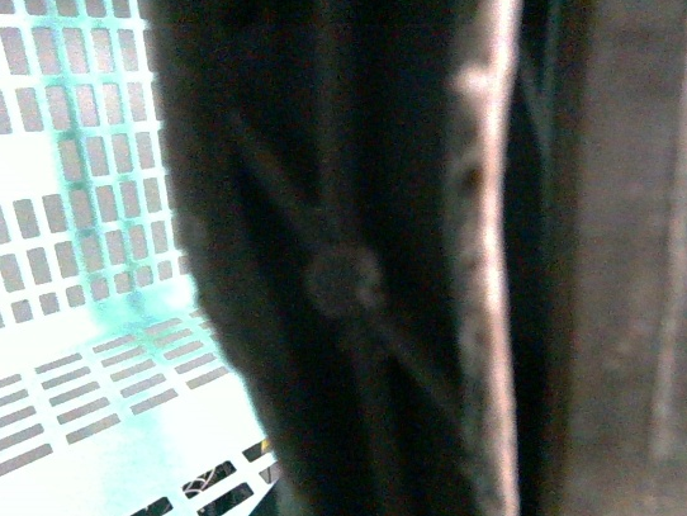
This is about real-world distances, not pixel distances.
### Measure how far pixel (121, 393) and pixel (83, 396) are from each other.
0.017 meters

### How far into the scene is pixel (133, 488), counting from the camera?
0.198 meters

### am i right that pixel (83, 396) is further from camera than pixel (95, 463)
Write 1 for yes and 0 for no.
1

